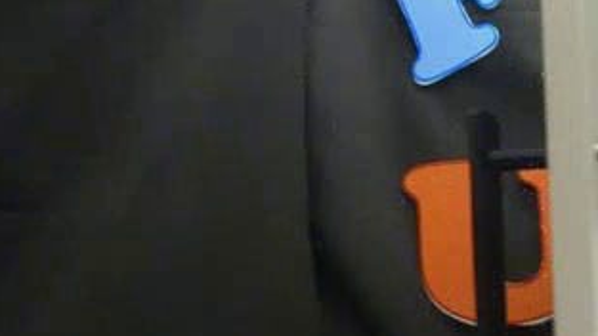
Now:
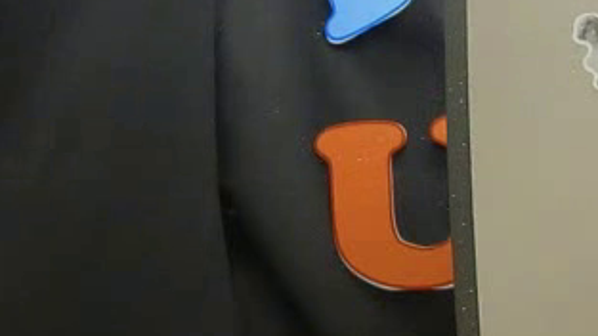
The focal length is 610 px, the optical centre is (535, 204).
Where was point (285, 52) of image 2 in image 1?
[372, 91]
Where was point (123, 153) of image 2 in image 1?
[215, 186]
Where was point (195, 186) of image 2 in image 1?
[285, 219]
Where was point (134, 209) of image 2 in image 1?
[226, 240]
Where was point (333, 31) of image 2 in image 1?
[420, 72]
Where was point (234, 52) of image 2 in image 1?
[322, 90]
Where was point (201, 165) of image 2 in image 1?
[291, 199]
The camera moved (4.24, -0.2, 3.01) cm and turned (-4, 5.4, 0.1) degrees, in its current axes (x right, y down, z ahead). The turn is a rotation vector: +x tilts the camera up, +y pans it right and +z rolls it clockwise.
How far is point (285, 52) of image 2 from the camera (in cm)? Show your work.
In image 1: (372, 91)
Lens distortion: too large to triangulate
Depth ≈ 90.1 cm
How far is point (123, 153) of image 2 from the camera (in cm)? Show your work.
In image 1: (215, 186)
Lens distortion: too large to triangulate
Depth ≈ 69.8 cm
